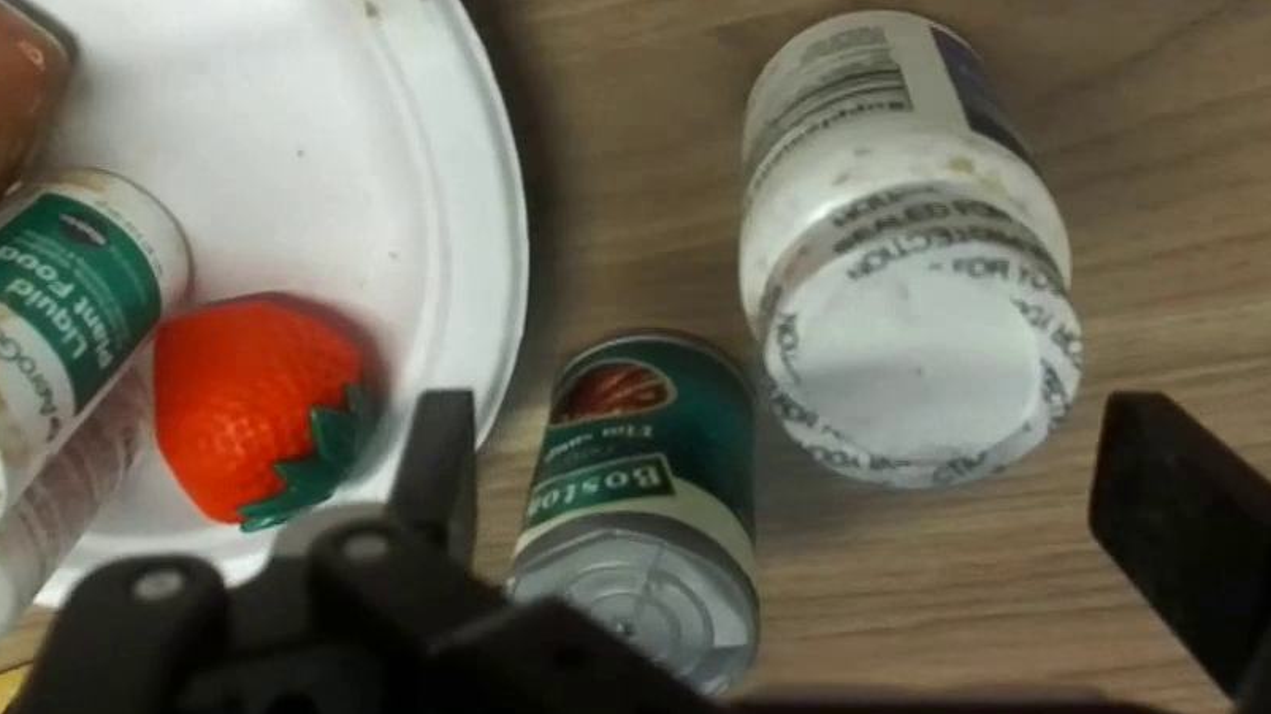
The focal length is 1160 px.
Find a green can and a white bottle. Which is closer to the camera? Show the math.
Green can: at (639, 512), depth ~ 20.0 cm
White bottle: at (907, 258), depth ~ 14.1 cm
Compare the depths: 14.1 < 20.0
Answer: white bottle
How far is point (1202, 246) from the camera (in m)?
0.224
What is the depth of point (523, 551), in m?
0.206
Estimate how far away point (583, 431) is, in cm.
22.5
